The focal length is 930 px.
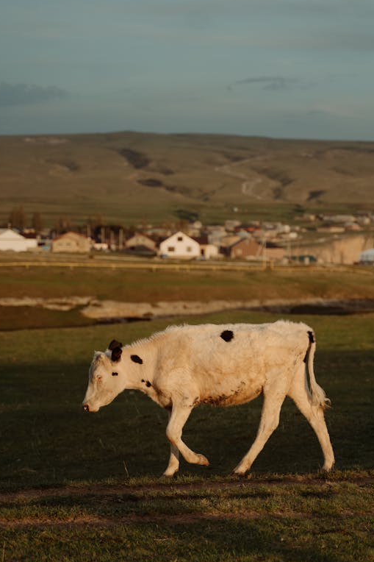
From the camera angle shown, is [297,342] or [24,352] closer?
[297,342]

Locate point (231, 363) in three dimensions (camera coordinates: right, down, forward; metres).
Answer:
(0.82, 1.52, 17.01)

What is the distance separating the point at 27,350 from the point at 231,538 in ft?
140

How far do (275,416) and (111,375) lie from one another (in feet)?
10.5

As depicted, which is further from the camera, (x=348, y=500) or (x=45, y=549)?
(x=348, y=500)

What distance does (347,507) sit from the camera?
13.4m

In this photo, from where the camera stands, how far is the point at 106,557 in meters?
11.2

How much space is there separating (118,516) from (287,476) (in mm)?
4114

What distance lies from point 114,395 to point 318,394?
151 inches

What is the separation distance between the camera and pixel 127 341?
55779 mm

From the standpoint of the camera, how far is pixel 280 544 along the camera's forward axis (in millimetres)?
11668

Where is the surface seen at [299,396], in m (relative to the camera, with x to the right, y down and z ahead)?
(2.12, 2.17, 17.37)

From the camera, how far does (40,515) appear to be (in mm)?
13508

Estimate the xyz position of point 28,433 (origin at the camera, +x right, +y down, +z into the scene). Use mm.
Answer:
(-4769, 4582, 27764)

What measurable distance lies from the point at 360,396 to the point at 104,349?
23869 mm

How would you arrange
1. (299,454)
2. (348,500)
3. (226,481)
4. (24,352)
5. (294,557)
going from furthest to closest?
(24,352) → (299,454) → (226,481) → (348,500) → (294,557)

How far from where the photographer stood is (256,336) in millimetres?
17181

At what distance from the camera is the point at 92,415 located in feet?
99.1

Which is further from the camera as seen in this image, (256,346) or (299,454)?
(299,454)

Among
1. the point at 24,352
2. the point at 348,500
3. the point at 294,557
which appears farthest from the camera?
the point at 24,352

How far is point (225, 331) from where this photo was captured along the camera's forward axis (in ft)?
56.7

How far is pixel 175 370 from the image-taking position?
17145mm

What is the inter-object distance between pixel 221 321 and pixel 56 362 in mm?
20168
